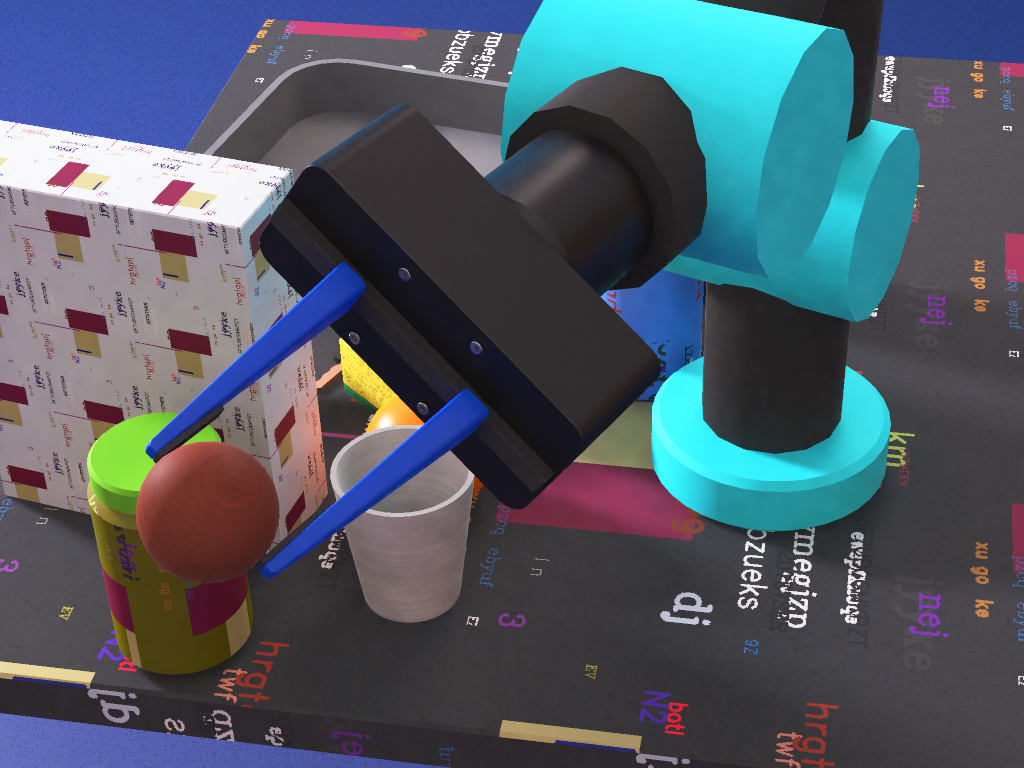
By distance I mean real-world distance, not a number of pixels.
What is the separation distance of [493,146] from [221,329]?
0.47 metres

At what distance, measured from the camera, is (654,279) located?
1.10 m

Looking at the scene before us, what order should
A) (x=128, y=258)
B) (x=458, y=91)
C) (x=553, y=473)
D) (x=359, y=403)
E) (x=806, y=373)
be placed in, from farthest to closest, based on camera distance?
(x=458, y=91)
(x=359, y=403)
(x=806, y=373)
(x=128, y=258)
(x=553, y=473)

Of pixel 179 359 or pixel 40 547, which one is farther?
pixel 40 547

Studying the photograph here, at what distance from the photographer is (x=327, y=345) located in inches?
47.69

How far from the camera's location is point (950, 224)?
1301 millimetres

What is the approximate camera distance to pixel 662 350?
1.13 m

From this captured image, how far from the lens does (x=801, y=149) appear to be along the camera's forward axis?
75.8 centimetres

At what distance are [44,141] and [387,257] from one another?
0.41m

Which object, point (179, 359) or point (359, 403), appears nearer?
point (179, 359)

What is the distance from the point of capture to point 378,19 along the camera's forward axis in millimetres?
3001

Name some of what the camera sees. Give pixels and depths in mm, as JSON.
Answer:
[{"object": "ball", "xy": [207, 512], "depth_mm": 574}]

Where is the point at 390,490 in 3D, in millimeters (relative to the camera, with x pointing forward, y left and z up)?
(628, 39, -34)

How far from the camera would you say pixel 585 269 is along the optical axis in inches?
27.18

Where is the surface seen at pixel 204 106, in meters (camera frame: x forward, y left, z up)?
(2.796, 0.436, 0.393)

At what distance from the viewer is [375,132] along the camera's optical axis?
0.67m

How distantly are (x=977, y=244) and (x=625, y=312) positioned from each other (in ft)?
0.97

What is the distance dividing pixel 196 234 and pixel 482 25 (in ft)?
6.86
